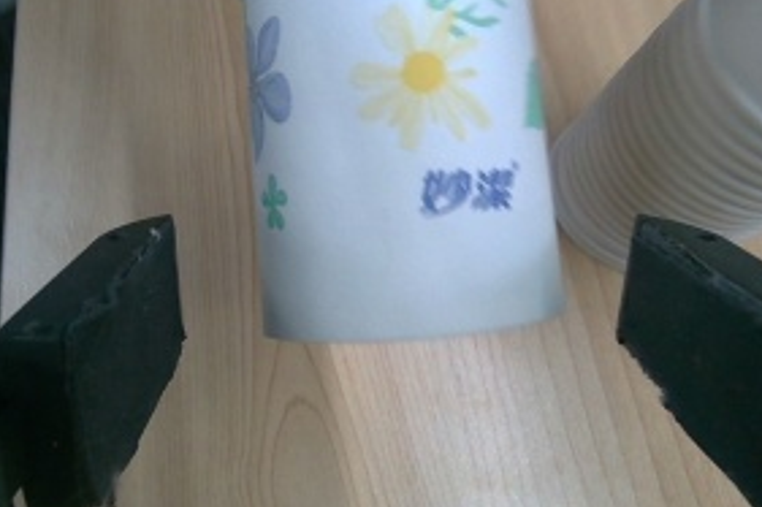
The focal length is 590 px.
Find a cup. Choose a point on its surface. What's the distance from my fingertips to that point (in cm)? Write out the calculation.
Where the fingertips would meet: at (395, 247), depth ≈ 11.2 cm
Cup: at (399, 134), depth ≈ 8.4 cm
Forward = object depth - fingertip depth = 8.4 - 11.2 = -2.8 cm
Right of the fingertips ≈ -0.2 cm
Down from the fingertips ≈ -1.8 cm
Total distance = √(forward² + right² + down²) = √((-2.8)² + (-0.2)² + (-1.8)²) = 3.3 cm
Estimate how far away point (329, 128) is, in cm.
8.6
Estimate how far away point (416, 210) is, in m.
0.085
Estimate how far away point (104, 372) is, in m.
0.070
